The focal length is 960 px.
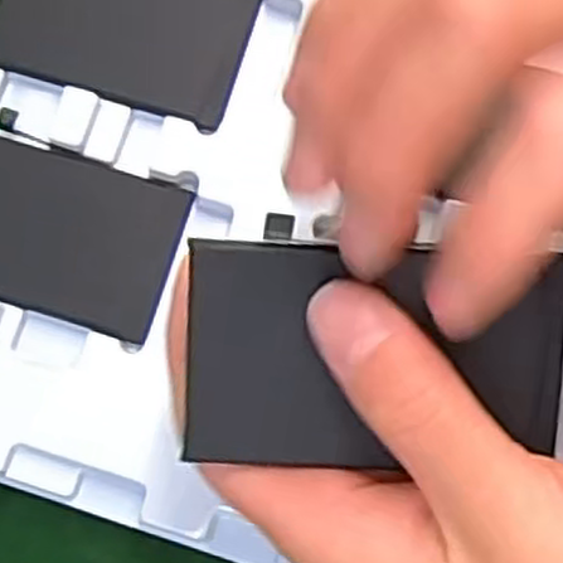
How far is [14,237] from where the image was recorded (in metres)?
0.29

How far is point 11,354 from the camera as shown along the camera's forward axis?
0.29 m

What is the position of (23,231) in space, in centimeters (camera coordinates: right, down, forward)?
(-8.0, -1.6, 29.6)

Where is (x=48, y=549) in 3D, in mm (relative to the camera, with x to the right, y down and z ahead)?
(-71, 81, 290)

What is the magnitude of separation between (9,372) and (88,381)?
2.4 cm

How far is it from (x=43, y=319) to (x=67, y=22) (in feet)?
0.32

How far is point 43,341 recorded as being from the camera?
28.8 cm

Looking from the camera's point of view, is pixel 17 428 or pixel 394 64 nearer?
pixel 394 64

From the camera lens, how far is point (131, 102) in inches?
11.92

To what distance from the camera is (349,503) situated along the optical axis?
0.20 metres

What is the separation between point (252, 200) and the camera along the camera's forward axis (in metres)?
0.29

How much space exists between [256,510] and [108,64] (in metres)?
0.16

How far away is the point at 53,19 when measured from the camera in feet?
1.01

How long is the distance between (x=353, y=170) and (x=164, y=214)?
0.13m

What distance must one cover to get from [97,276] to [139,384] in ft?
0.12

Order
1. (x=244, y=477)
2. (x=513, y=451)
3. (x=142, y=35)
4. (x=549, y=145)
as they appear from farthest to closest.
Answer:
(x=142, y=35) → (x=244, y=477) → (x=513, y=451) → (x=549, y=145)

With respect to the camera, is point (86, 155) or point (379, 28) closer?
point (379, 28)

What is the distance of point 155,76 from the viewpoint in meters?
0.30

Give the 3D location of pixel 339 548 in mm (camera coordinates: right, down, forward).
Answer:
(12, 54, 196)

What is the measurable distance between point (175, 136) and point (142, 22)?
4.1 centimetres

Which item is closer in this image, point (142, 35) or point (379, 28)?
point (379, 28)

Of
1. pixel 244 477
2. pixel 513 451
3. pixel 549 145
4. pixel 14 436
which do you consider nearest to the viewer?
pixel 549 145

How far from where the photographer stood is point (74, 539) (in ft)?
0.95
